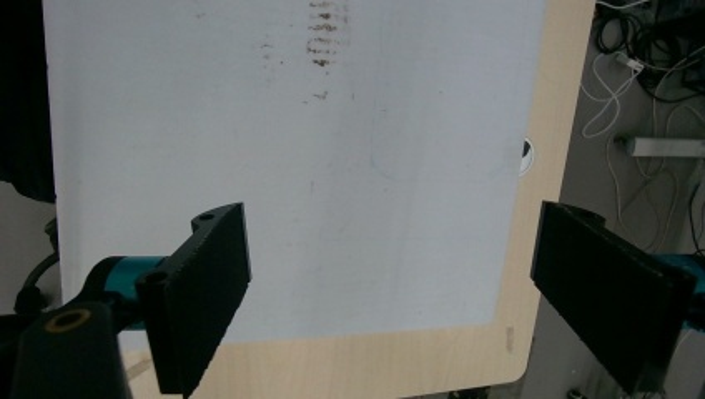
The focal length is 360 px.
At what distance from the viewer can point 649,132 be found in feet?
4.505

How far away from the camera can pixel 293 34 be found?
358mm

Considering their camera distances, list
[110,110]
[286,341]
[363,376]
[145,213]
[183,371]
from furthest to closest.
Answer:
[363,376] > [286,341] > [145,213] > [110,110] > [183,371]

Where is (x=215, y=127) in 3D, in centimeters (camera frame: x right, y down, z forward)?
(-13.5, -7.1, 35.7)

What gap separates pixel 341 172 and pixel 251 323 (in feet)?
0.655

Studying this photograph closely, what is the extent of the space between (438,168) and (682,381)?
2.040 metres

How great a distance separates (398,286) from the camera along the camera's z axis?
0.451m

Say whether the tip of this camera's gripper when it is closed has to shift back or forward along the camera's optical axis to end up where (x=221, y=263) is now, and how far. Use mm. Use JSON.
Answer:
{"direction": "back", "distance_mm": 29}

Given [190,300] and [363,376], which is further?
[363,376]

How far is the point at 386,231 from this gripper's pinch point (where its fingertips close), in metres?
0.321

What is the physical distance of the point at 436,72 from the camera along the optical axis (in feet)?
1.332

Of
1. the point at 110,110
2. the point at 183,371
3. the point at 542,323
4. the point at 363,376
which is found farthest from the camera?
the point at 542,323

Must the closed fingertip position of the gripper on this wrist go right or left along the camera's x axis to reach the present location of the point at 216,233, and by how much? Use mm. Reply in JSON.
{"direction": "left", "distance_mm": 40}

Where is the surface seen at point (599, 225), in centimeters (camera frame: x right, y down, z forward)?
(5.9, 0.6, 8.5)

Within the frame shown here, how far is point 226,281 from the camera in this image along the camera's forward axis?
85 millimetres

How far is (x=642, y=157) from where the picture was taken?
1391 mm

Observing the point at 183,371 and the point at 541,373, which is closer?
the point at 183,371

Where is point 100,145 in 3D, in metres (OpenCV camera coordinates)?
(-0.235, -0.050, 0.335)

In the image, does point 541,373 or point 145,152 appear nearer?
point 145,152

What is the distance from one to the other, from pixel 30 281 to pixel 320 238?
77.4 cm

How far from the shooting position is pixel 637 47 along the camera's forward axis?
4.168ft

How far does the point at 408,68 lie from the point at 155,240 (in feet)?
1.054

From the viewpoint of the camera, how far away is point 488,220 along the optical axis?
46.6cm

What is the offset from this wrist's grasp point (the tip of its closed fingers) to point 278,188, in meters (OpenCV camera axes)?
(-0.087, -0.017, 0.273)

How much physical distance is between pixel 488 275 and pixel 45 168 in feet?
1.879

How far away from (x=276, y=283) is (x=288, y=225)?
0.069m

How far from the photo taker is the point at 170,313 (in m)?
0.062
